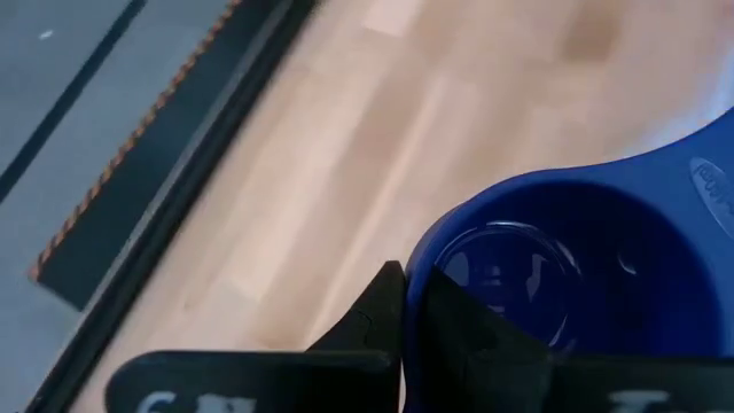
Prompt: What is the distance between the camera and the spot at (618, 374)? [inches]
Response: 1.4 inches.

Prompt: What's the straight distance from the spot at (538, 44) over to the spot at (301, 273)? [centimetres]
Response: 31.2 centimetres.

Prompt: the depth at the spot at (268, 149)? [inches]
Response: 13.5 inches.

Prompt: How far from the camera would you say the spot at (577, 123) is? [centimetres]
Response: 33.2 centimetres.

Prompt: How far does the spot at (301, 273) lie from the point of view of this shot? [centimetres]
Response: 31.0 centimetres.

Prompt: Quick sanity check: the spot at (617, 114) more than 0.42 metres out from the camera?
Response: No.

